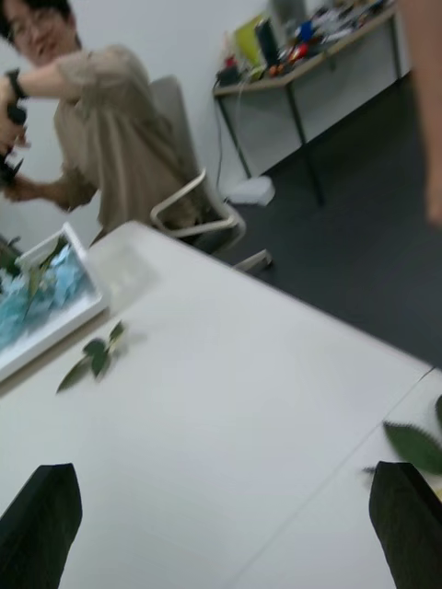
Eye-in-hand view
How far back from the lens is the beige shirt @ (x=108, y=139)?
[a] 66 inches
[b] 44 inches
-> b
What's the depth to the point at (x=97, y=439)?
[a] 26 inches
[b] 18 inches
[c] 37 inches
-> b
If you stretched a string from the point at (x=145, y=303) straight to the point at (x=81, y=553), how long would it be?
[a] 27 inches
[b] 9 inches
[c] 15 inches
[d] 5 inches
-> c
How far back from the lens is the point at (x=199, y=289)?
[a] 16 inches
[b] 24 inches
[c] 36 inches
[d] 54 inches
-> b
